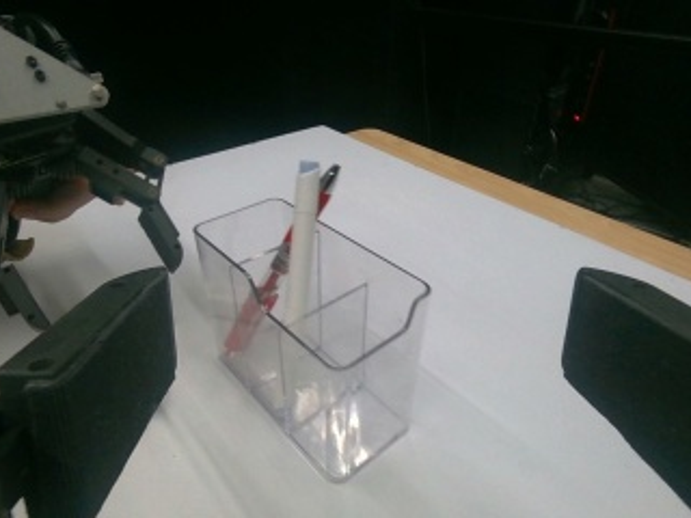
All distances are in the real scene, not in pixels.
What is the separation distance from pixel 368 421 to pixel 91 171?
20.6cm

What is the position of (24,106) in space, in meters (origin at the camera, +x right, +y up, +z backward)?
(-0.148, 0.071, -0.208)

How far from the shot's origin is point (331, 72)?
4.623 feet

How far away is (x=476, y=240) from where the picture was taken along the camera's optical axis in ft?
1.500

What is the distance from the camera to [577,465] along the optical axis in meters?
0.262

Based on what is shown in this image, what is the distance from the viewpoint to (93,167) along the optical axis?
0.850ft

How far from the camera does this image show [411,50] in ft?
5.115

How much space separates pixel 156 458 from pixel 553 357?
10.32 inches

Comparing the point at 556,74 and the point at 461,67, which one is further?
the point at 556,74

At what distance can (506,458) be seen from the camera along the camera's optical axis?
0.263 metres

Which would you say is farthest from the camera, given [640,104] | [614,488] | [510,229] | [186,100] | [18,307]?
[640,104]

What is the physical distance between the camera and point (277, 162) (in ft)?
2.027

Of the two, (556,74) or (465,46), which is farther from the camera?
(556,74)

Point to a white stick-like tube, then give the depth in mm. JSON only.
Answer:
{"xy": [301, 244], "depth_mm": 254}

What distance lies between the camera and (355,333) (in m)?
0.269

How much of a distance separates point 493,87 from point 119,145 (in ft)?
5.206

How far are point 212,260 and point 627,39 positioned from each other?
1166 millimetres

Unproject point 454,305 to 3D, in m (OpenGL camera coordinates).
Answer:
(0.085, -0.036, -0.375)
